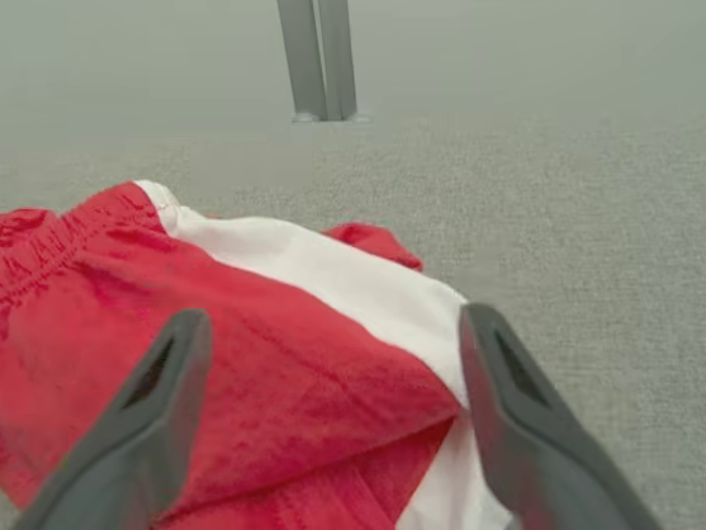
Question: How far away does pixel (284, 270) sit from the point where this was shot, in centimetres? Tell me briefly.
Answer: The range from the camera to pixel (284, 270) is 19.8 cm.

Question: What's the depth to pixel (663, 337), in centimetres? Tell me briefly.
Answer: In this image, the depth of pixel (663, 337) is roughly 24.1 cm.

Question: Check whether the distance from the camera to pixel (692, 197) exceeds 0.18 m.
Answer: yes

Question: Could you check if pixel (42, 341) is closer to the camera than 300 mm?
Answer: yes

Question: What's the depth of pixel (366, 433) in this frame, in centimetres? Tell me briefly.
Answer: Measured from the camera, pixel (366, 433) is 16.3 cm away.

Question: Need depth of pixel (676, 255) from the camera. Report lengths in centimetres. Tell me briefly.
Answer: In this image, the depth of pixel (676, 255) is roughly 27.8 cm.

